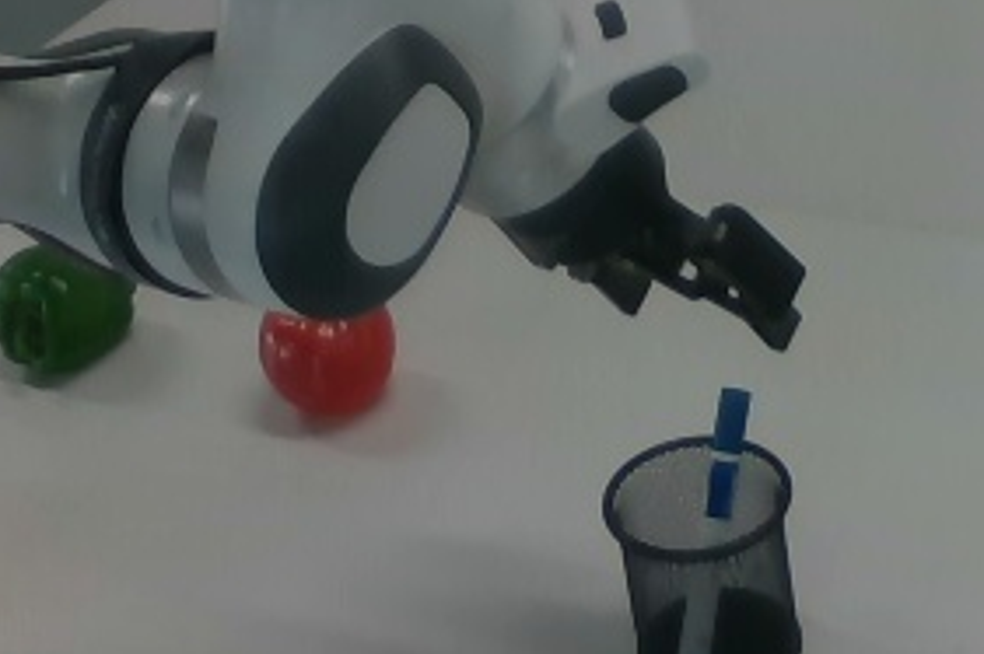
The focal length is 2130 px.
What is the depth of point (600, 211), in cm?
89.7
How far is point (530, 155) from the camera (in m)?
0.85
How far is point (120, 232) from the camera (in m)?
0.80
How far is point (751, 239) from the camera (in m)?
0.92
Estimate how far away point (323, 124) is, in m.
0.75
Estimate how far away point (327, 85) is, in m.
0.76
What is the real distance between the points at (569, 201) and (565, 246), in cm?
3.1
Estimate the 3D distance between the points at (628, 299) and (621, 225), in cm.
14.0
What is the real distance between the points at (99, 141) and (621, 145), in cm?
21.8
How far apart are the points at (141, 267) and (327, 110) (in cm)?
11.2
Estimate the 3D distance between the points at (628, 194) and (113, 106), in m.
0.22
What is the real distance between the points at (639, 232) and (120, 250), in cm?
22.5
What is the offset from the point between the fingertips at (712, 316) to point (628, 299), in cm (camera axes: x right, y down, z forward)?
-4.1, -0.8, 1.9
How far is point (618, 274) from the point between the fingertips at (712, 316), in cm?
5.1
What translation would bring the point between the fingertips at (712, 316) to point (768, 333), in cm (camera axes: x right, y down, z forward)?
2.4, 0.8, -4.7
